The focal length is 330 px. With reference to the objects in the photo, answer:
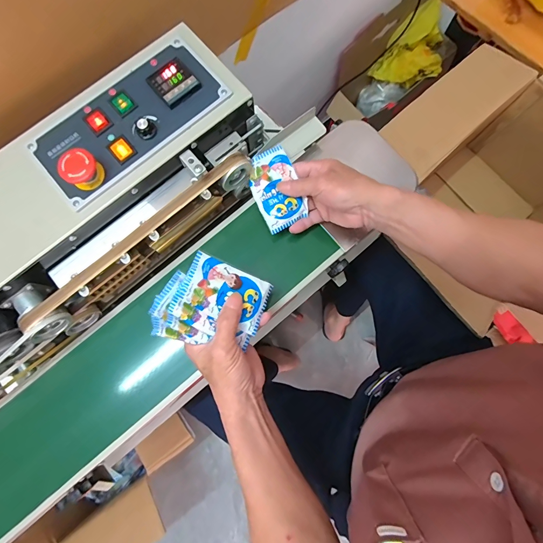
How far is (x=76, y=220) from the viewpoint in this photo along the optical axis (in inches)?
14.60

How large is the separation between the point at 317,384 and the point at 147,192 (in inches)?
33.61

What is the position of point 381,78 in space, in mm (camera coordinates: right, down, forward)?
(342, -599, 1011)

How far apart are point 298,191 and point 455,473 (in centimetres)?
33.3

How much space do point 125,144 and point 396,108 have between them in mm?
854

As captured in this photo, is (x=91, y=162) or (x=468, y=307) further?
(x=468, y=307)

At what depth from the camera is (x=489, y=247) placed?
366 mm

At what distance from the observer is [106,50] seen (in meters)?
0.621

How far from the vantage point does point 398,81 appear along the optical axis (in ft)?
3.249

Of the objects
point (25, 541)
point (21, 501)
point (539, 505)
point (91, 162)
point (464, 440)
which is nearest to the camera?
point (539, 505)

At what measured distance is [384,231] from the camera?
1.359ft

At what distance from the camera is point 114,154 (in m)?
0.375

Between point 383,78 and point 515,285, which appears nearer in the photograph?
point 515,285

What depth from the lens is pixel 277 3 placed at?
0.593 meters

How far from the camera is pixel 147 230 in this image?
1.277ft

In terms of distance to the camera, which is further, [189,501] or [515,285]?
[189,501]

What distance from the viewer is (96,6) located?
57.8 centimetres

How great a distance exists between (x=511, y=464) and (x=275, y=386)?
416 millimetres

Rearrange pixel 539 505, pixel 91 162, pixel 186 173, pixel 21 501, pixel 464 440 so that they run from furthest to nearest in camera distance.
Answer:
pixel 21 501, pixel 186 173, pixel 91 162, pixel 464 440, pixel 539 505

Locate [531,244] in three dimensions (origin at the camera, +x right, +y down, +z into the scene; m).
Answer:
(0.276, -0.029, 0.347)

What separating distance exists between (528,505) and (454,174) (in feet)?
2.782

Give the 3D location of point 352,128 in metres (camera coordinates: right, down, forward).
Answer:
(0.125, -0.221, 0.502)
